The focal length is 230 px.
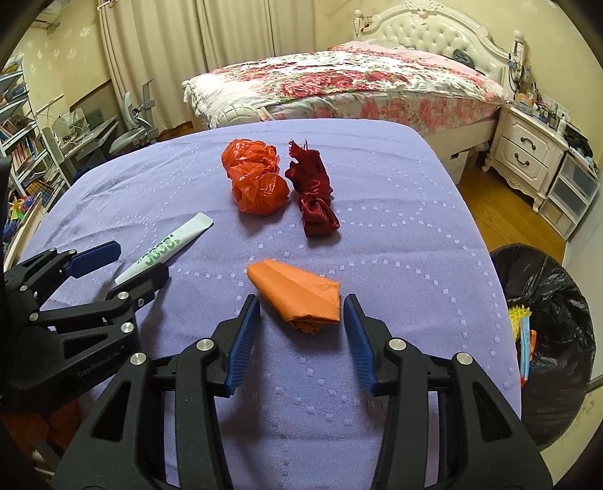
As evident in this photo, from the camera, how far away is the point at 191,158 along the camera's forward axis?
0.886 ft

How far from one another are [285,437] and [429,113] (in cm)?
94.4

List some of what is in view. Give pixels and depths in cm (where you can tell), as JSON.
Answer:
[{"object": "crumpled orange-red plastic bag", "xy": [256, 181], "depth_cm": 16.2}, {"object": "black plastic bag", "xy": [547, 302]}, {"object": "folded orange paper wedge", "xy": [298, 294], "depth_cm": 11.1}, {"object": "floral quilt", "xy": [358, 79], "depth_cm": 53.4}, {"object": "cream bedside cabinet", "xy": [524, 158]}]

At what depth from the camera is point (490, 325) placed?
3.87 inches

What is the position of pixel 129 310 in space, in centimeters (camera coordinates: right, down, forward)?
(-9.1, 3.5, 9.3)

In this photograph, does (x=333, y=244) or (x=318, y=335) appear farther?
(x=333, y=244)

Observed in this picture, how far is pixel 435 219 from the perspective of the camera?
0.157m

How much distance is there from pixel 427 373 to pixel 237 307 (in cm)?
10.6

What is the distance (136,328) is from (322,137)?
263 mm

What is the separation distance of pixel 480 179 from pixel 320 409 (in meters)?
1.677

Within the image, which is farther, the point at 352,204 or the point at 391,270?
the point at 352,204

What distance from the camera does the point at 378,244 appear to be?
0.148 m

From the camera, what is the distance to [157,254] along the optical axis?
0.152 metres

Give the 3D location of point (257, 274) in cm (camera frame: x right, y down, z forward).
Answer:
(-2.4, 1.7, 12.2)

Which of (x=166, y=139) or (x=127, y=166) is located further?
(x=166, y=139)

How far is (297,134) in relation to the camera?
27.3 cm

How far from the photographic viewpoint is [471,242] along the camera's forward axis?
0.455 ft

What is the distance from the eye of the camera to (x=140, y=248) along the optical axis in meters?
0.170
